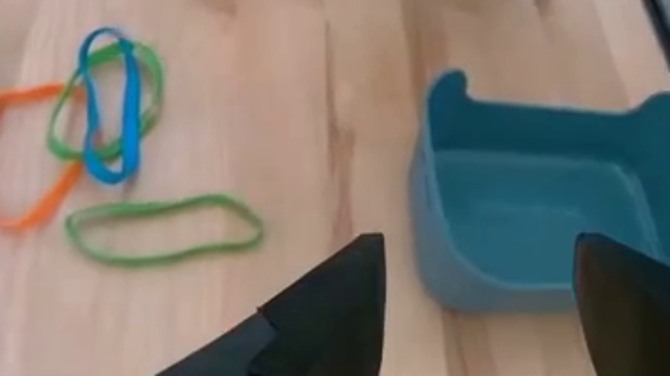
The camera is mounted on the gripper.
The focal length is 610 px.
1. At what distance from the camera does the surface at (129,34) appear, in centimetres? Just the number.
32
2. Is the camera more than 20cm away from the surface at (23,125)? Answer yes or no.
yes
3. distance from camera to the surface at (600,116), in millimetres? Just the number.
298
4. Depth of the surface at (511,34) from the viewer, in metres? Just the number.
0.37
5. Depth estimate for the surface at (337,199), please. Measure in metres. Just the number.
0.29
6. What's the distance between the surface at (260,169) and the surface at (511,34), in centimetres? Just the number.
18
